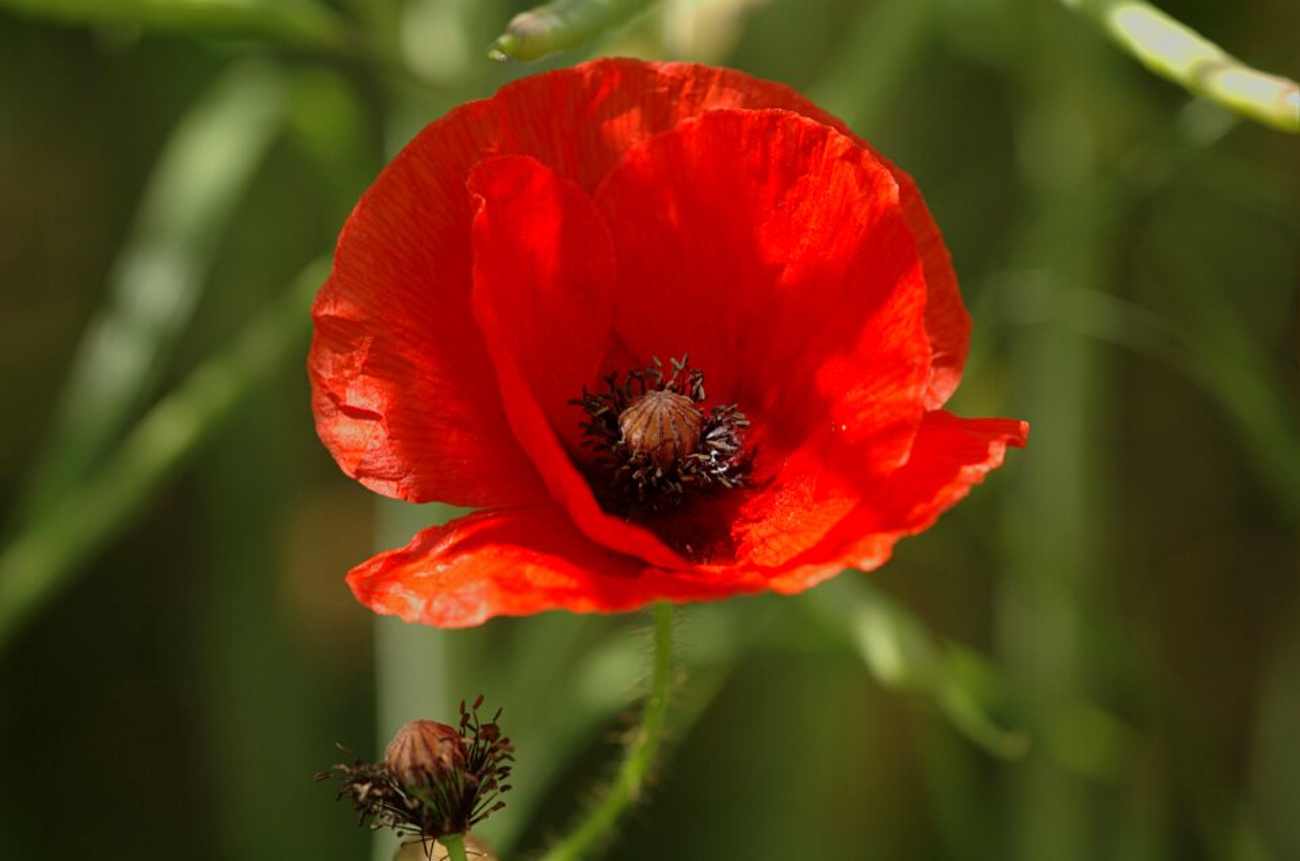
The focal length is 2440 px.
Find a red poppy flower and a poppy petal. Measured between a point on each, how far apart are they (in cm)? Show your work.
Red poppy flower: pixel (596, 341), depth ≈ 26.5 cm
Poppy petal: pixel (688, 91), depth ≈ 25.1 cm
Difference in the image plane ≈ 2.7 cm
Depth difference = 26.5 - 25.1 = 1.4 cm
Straight-line distance = sqrt(difference in the image plane^2 + depth difference^2) = sqrt(2.7^2 + 1.4^2) = 3.0 cm
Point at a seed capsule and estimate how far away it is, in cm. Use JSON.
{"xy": [424, 753], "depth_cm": 23.6}
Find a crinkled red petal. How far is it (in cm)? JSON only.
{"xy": [608, 580], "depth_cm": 22.9}
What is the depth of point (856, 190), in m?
0.24
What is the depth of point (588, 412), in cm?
26.7
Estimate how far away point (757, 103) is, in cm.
25.0
